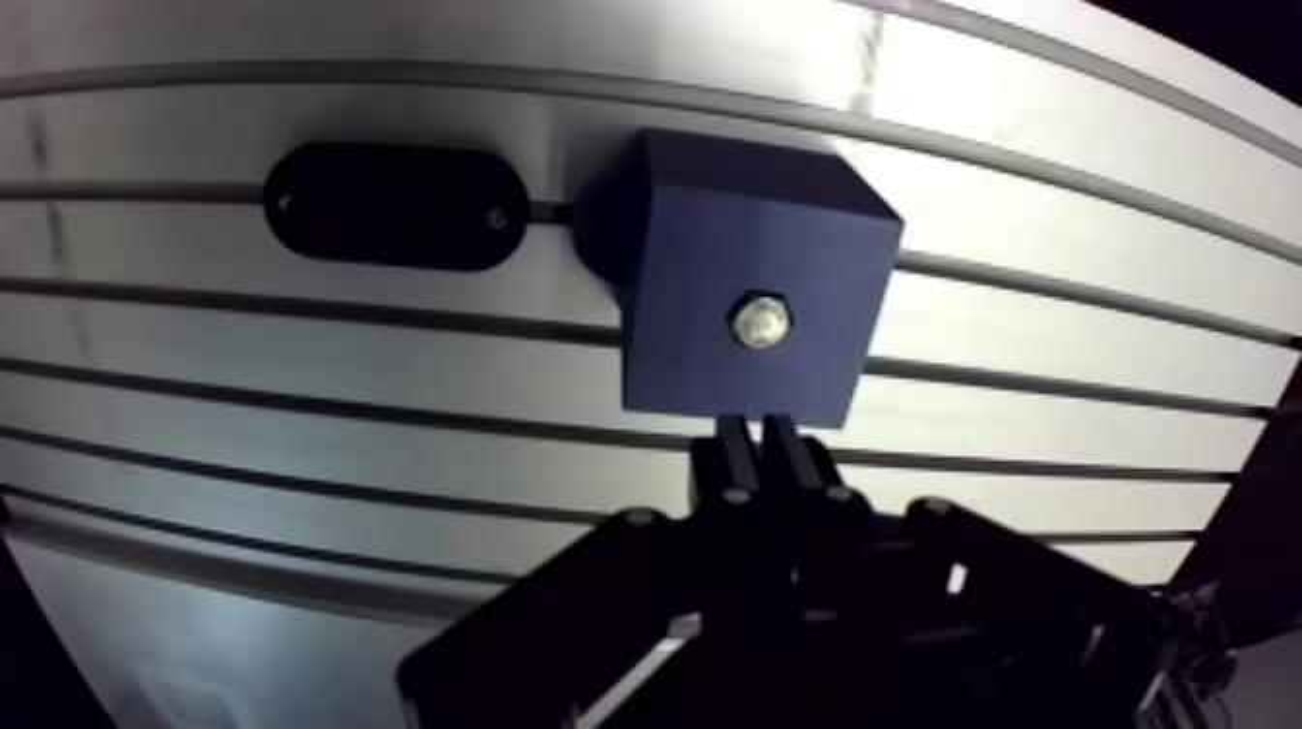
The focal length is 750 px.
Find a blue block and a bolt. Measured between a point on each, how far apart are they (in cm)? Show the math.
Blue block: at (721, 221), depth ≈ 20.3 cm
Bolt: at (762, 315), depth ≈ 21.7 cm
Offset across the image ≈ 2.8 cm
Depth offset = 21.7 - 20.3 = 1.4 cm
Total distance = sqrt(offset across the image^2 + depth offset^2) = sqrt(2.8^2 + 1.4^2) = 3.1 cm
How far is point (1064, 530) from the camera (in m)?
0.37
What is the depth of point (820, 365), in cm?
22.7
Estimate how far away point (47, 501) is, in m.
0.36
